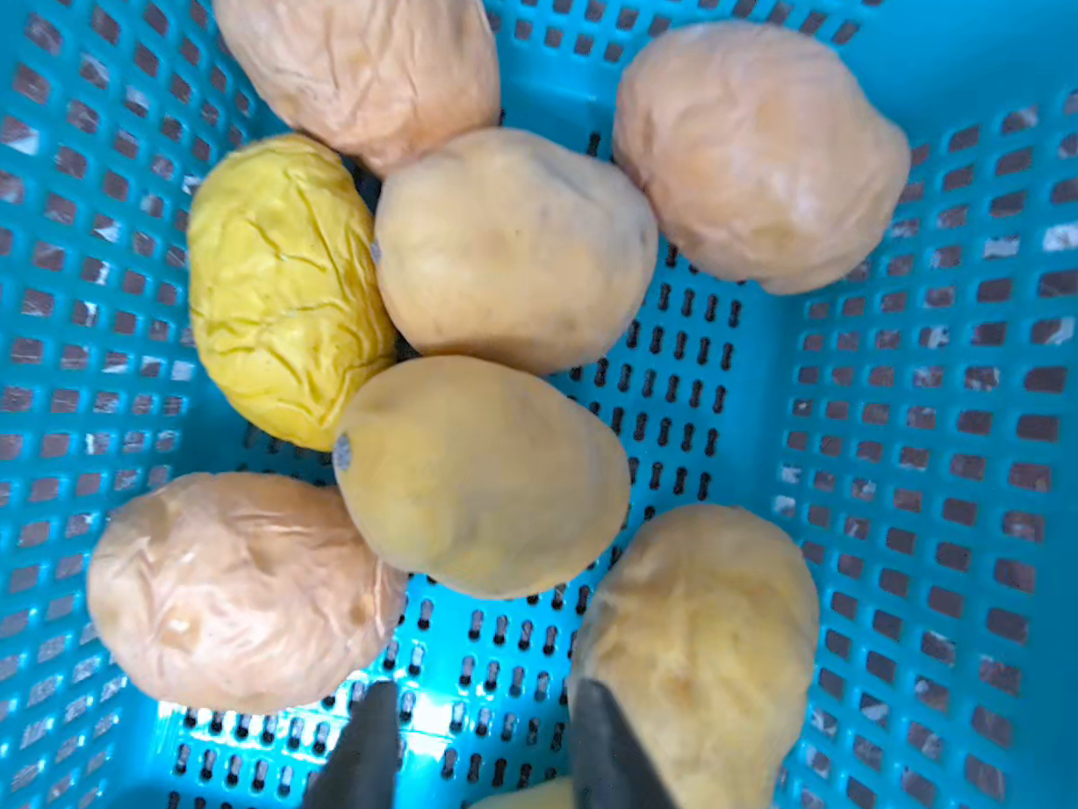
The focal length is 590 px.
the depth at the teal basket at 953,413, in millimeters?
approximately 154 mm
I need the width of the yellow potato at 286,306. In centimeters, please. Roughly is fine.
approximately 5 cm
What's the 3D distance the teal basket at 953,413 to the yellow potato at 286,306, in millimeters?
approximately 178 mm
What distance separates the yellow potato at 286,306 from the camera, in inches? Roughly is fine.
approximately 6 in
